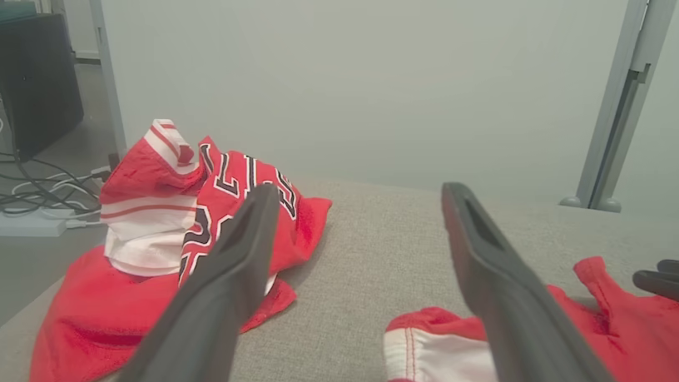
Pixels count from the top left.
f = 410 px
[request] Say how far the spot at pixel (645, 172) is from the jersey at pixel (83, 315). (in centimeters)
[reply] 83.5
[request] So how far away from us is the jersey at pixel (83, 315) in this picture? (in centimeters)
[reply] 27.0
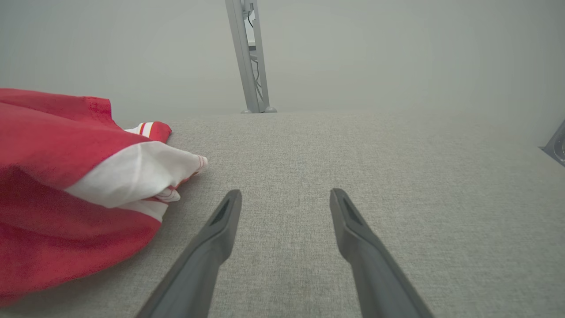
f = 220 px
[request] Say how far the metal post at pixel (247, 57) is from the garment at pixel (66, 133). (in centimeters)
[reply] 53.7
[request] So how far away from us is the metal post at pixel (247, 57) in this picture? (in centimeters)
[reply] 57.7
